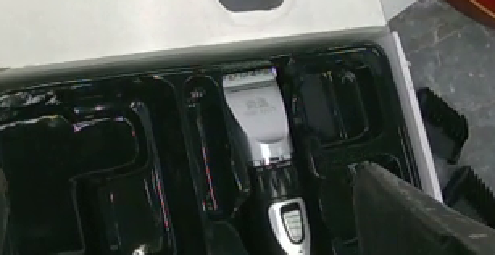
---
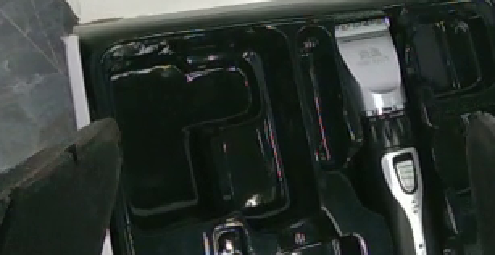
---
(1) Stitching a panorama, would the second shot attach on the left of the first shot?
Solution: yes
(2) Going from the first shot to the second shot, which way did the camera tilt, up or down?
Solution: down
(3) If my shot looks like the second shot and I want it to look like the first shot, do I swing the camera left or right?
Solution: right
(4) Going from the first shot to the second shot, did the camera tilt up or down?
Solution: down
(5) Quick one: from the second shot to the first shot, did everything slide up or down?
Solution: down
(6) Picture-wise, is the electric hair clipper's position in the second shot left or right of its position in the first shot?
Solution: right
